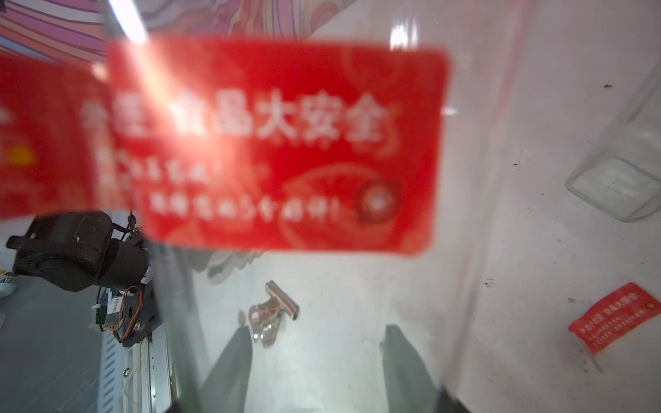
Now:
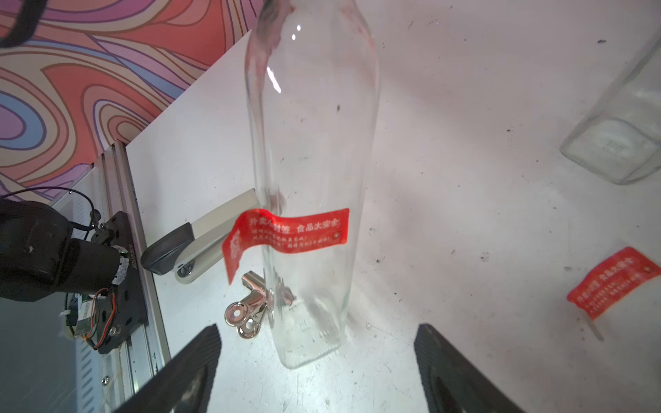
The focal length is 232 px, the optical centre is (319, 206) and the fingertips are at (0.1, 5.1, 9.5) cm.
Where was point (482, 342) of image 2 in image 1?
[483, 366]
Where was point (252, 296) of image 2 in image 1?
[271, 302]
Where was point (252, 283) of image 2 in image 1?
[272, 291]
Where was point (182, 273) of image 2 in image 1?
[211, 273]
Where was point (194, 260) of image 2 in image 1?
[223, 264]
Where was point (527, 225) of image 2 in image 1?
[532, 255]
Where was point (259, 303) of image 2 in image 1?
[276, 308]
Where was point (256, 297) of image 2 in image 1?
[274, 303]
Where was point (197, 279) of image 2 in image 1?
[224, 281]
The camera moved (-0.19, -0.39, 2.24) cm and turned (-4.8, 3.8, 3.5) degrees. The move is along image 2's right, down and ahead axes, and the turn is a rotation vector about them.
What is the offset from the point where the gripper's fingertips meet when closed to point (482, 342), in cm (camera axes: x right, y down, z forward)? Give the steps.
In image 1: (483, 366)
Lens distortion: small
With the camera's turn undone = (483, 366) rotated by (4.8, -3.8, -3.5) degrees = (462, 324)
Shift in x = 462 - 482 = -20 px
Pixels from centre = 462 - 319 = 143 px
Depth = (focal length * move right - pixels from centre * move ahead) / shift = (232 * (-0.19) - 143 * 2.24) / (-20) = (-44.08 - 320.32) / (-20) = -364.4 / (-20) = 18.2 cm
Right of the camera ≈ 12.9 cm
Down from the camera ≈ 10.0 cm
Offset = (right, down, depth) - fingertips = (12.9, 10.0, 18.2) - (0.1, 5.1, 9.5) = (12.8, 4.9, 8.7) cm
Would closing now pinch that exact spot? no
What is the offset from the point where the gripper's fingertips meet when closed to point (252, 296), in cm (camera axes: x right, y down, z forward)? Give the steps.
In image 1: (271, 302)
Lens distortion: small, but non-square pixels can throw off triangulation
Estimated depth ≈ 24.4 cm
Right of the camera ≈ -7.0 cm
Down from the camera ≈ 8.9 cm
Offset = (right, down, depth) - fingertips = (-7.0, 8.9, 24.4) - (0.1, 5.1, 9.5) = (-7.1, 3.8, 14.9) cm
Would closing now pinch that exact spot? no
